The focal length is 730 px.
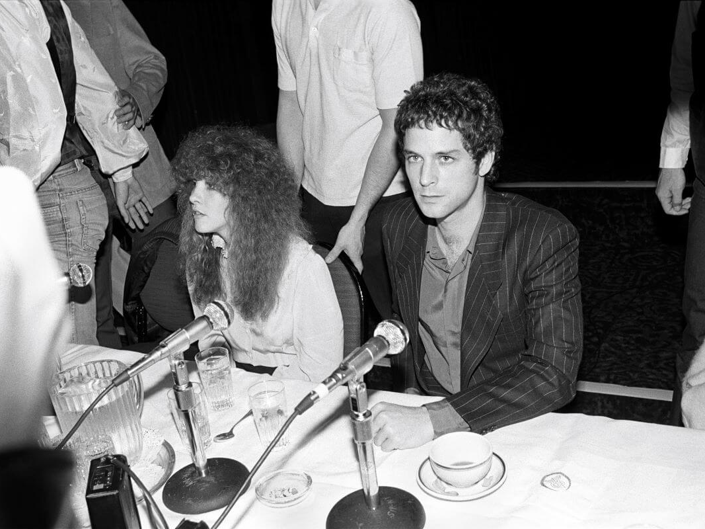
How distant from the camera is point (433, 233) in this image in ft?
6.65

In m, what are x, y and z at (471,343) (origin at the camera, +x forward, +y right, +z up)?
(1.89, 0.31, -0.20)

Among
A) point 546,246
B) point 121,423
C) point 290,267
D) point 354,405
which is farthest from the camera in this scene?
point 290,267

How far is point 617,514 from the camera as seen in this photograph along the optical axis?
1.22 metres

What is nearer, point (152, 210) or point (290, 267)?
point (290, 267)

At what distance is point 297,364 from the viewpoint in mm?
2113

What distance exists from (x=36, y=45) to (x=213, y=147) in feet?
2.28

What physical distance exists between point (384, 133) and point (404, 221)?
1.76 feet

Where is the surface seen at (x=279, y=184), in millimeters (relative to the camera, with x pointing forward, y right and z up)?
(2187, -218, 239)

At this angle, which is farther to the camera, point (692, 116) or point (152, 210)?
point (152, 210)

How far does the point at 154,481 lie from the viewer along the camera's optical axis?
144cm

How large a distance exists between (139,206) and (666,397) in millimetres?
2226

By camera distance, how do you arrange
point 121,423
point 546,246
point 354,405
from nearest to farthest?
1. point 354,405
2. point 121,423
3. point 546,246

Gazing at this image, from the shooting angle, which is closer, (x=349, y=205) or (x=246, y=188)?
(x=246, y=188)

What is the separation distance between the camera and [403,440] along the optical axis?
145 cm

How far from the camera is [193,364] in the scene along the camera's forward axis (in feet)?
6.30

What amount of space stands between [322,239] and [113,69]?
1.16 m

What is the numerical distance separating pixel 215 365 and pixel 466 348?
65 cm

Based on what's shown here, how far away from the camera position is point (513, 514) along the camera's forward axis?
1.25 m

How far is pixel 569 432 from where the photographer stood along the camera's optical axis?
4.72 ft

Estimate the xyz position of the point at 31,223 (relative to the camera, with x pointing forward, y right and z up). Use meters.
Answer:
(2.44, -1.08, 0.14)

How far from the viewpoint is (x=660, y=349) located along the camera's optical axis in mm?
3243

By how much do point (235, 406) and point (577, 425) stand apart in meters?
0.77
